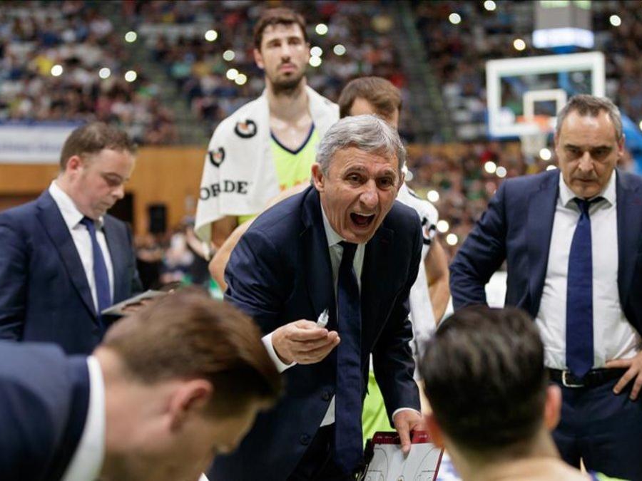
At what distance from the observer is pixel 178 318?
7.29 ft

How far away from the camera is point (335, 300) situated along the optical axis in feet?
12.1

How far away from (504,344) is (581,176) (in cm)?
254

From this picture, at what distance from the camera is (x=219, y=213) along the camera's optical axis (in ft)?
19.4

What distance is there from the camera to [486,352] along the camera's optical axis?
223 centimetres

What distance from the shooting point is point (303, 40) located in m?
5.94

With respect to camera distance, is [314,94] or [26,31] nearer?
[314,94]

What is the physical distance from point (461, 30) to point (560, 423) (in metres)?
25.1

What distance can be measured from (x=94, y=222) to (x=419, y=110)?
2155cm

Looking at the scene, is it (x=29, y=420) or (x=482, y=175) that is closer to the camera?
(x=29, y=420)

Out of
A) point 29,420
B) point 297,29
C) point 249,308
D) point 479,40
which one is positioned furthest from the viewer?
point 479,40

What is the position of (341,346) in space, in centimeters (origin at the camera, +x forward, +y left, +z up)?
(368, -6, -33)

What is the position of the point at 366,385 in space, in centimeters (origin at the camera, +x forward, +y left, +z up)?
(393, -15, -48)

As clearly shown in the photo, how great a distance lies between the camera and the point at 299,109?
5.95 m

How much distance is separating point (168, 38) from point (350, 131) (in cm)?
2466

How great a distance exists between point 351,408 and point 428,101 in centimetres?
2384

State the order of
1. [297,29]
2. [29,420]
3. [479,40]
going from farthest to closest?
[479,40] > [297,29] > [29,420]

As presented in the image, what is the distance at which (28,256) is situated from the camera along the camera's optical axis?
5473 mm

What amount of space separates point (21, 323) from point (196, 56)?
72.8 ft

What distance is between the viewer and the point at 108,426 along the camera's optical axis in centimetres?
217

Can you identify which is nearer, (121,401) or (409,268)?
(121,401)

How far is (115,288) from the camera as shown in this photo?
5849 mm

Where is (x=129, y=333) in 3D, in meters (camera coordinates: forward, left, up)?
(2.23, 0.36, -0.17)
